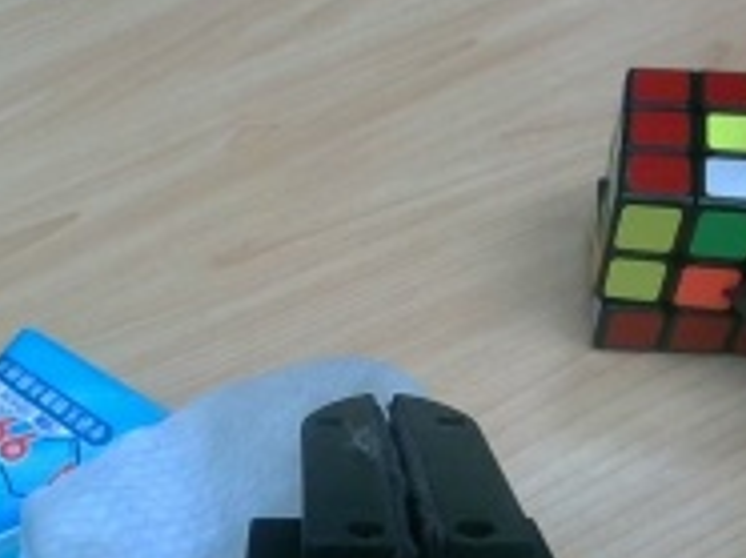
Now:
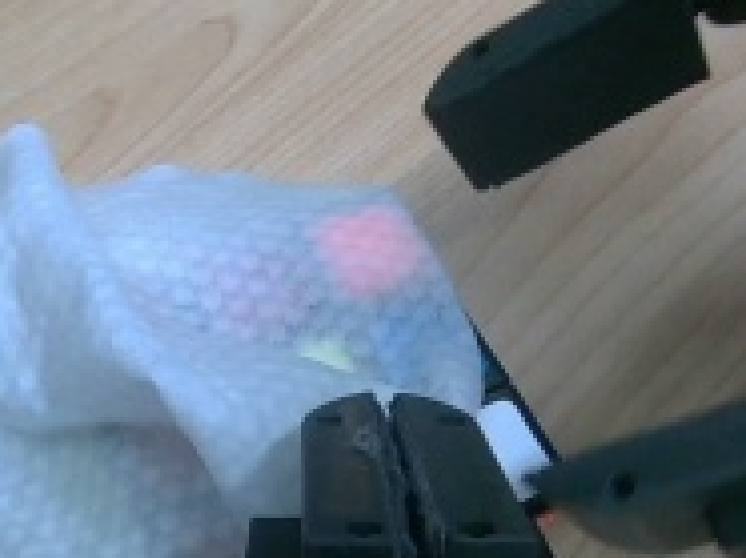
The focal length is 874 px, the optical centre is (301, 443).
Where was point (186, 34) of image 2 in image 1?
out of view
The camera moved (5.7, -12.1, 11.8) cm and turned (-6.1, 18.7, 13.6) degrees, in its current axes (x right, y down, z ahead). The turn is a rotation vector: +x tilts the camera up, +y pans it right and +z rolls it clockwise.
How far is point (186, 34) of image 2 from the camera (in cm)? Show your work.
Match in image 1: out of view, so can't triangulate
Depth ≈ 23.6 cm
